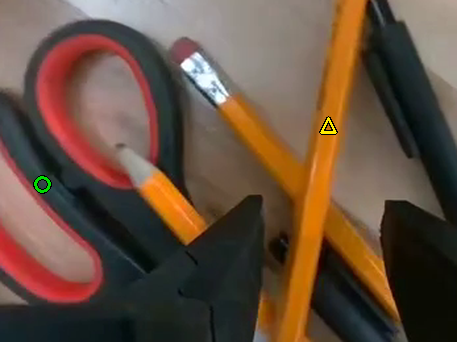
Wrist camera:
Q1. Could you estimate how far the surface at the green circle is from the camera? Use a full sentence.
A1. From the viewpoint of this photo, the surface at the green circle is 11.1 centimeters away.

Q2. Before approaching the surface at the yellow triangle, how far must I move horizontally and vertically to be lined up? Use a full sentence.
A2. To line the gripper up with the surface at the yellow triangle, it should move 0.1 centimeters to the left and 2.4 centimeters up.

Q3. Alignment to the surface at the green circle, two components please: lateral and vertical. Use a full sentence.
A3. To center the surface at the green circle on the tool axis, the gripper moves 7.5 centimeters to the left and 0.5 centimeters up.

